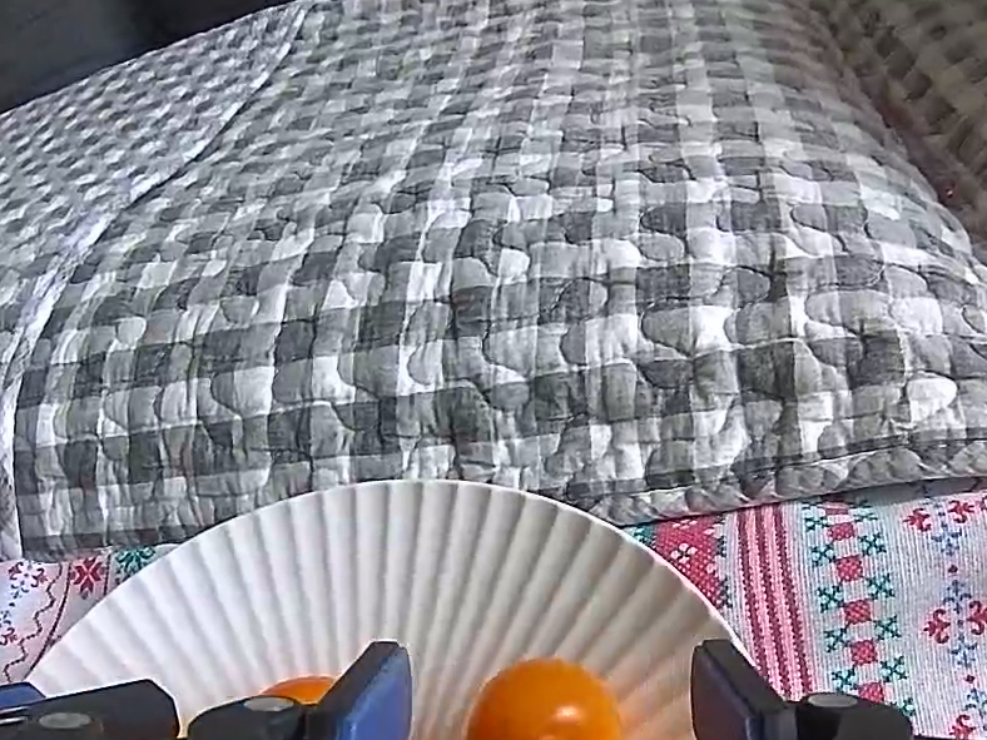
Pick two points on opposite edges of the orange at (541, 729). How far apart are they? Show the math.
True size ≈ 3.1 cm
Endpoints: (467, 729), (620, 729)
Apparent size = 620 - 467 = 153 px
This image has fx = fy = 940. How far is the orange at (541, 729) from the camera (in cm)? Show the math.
Depth = focal length * true size / apparent size = 940 * 3.1 / 153 = 19.0 cm
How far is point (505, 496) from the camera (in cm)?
24.2
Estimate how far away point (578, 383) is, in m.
0.272
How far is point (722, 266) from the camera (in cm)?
27.9
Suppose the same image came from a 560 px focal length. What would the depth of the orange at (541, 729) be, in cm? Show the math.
Depth = focal length * true size / apparent size = 560 * 3.1 / 153 = 11.3 cm
